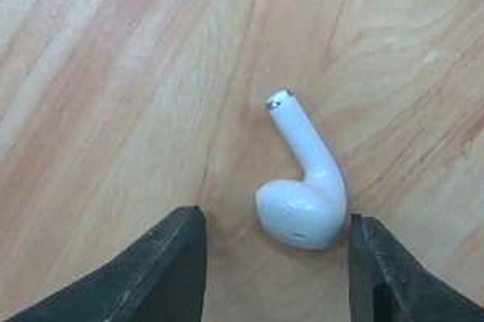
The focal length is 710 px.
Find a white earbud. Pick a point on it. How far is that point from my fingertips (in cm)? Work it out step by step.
Where the fingertips would meet: at (273, 232), depth: about 14.9 cm
White earbud: at (302, 207), depth: about 14.5 cm
Ahead = object depth - fingertip depth = 14.5 - 14.9 = -0.4 cm
Right of the fingertips: about 0.6 cm
Down from the fingertips: about -0.6 cm
Straight-line distance = sqrt(ahead^2 + right^2 + down^2) = sqrt((-0.4)^2 + 0.6^2 + (-0.6)^2) = 0.9 cm
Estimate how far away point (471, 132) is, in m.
0.147
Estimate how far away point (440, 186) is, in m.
0.150
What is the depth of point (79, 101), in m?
0.145
